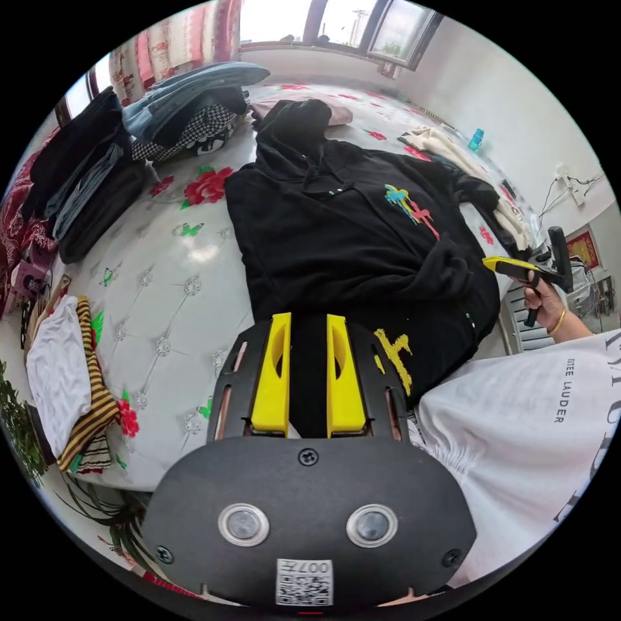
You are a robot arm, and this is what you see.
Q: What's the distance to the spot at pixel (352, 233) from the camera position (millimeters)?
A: 419 millimeters
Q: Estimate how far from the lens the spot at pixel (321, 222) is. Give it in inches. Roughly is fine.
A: 17 inches
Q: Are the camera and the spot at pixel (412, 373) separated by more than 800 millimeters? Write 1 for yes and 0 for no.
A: 0
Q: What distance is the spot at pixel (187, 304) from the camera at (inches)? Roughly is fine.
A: 15 inches
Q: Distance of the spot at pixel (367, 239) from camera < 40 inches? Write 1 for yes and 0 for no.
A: 1
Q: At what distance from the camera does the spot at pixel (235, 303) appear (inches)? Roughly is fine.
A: 15 inches
